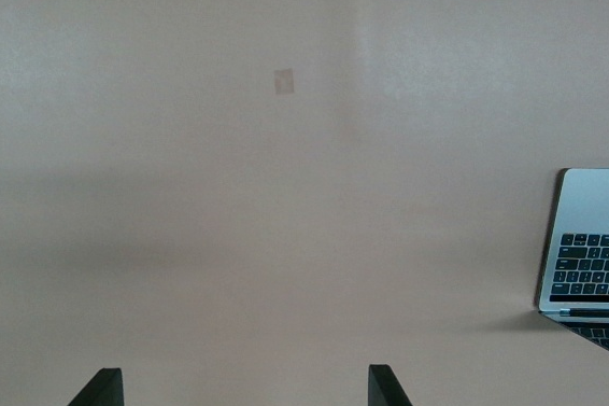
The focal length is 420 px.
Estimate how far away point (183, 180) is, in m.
0.552
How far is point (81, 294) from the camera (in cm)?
58.6
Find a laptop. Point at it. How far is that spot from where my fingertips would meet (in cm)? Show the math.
Where the fingertips would meet: pixel (248, 374), depth ≈ 16.4 cm
Laptop: pixel (576, 290), depth ≈ 59.6 cm
Forward = object depth - fingertip depth = 59.6 - 16.4 = 43.2 cm
Right of the fingertips ≈ 44.6 cm
Down from the fingertips ≈ 4.4 cm
Total distance = √(forward² + right² + down²) = √(43.2² + 44.6² + 4.4²) = 62.2 cm
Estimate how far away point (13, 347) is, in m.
0.603
